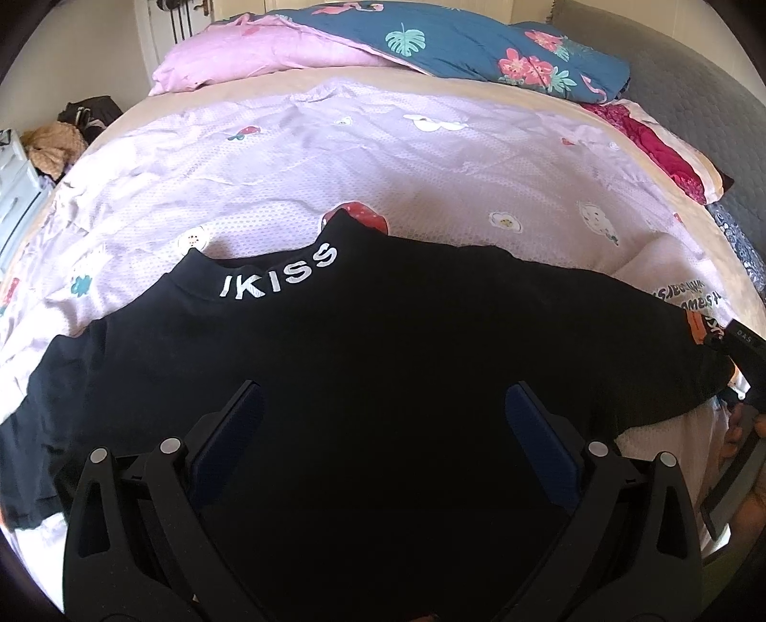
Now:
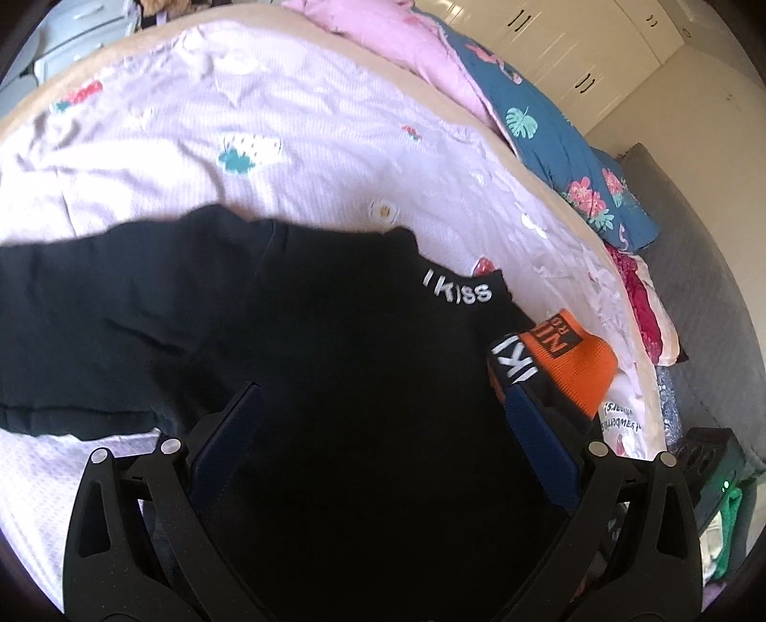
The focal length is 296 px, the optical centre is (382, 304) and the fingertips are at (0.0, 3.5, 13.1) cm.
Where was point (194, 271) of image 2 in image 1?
[55, 392]
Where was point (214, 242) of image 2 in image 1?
[60, 366]
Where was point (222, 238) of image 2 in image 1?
[66, 359]
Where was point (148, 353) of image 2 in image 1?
[48, 457]
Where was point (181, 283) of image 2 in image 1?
[51, 405]
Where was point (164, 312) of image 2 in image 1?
[51, 427]
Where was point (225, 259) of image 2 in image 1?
[69, 373]
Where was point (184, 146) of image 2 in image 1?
[48, 300]
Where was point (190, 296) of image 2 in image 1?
[58, 411]
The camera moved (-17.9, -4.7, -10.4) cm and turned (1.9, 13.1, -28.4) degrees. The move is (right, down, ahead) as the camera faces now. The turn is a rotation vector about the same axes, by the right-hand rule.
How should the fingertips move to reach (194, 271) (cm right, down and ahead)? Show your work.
Same point in image 1: (55, 392)
Lens distortion: too large to triangulate
Estimated depth ≈ 15.5 cm
Right of the camera ≈ -11.6 cm
Down from the camera ≈ -2.1 cm
Offset = (right, down, depth) − fingertips = (-11.6, -2.1, 15.5) − (0.0, 3.5, 13.1) = (-11.6, -5.6, 2.4) cm
Between the fingers? no
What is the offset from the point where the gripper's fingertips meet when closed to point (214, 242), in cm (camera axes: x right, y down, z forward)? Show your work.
Same point in image 1: (60, 366)
Lens distortion: too large to triangulate
Estimated depth ≈ 16.7 cm
Right of the camera ≈ -11.0 cm
Down from the camera ≈ -4.0 cm
Offset = (right, down, depth) − fingertips = (-11.0, -4.0, 16.7) − (0.0, 3.5, 13.1) = (-11.0, -7.5, 3.6) cm
Between the fingers? no
